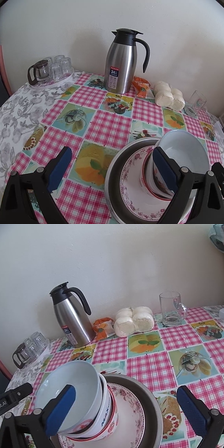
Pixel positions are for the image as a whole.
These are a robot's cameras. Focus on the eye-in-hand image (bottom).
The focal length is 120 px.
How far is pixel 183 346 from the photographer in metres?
0.317

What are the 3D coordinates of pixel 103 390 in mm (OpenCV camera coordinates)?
(-12, 70, 146)

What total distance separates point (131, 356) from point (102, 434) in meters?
0.259

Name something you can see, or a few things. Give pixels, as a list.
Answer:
- bowls (83, 398)

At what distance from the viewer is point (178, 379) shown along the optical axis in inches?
9.57

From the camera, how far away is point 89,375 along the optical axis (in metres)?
0.165

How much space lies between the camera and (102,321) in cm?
55.9

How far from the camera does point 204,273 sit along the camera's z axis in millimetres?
405

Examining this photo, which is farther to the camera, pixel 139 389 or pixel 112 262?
pixel 112 262

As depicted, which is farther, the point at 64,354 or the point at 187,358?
the point at 64,354

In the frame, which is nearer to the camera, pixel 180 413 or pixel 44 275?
pixel 180 413

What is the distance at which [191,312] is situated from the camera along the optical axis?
1.479 feet

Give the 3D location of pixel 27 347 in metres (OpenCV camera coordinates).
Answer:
(-0.471, 0.048, 0.550)

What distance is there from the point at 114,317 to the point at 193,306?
0.414m

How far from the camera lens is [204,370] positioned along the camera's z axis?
228 millimetres

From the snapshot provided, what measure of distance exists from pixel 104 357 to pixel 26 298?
641 millimetres

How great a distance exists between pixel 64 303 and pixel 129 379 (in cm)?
37.4

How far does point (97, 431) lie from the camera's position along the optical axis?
0.119m
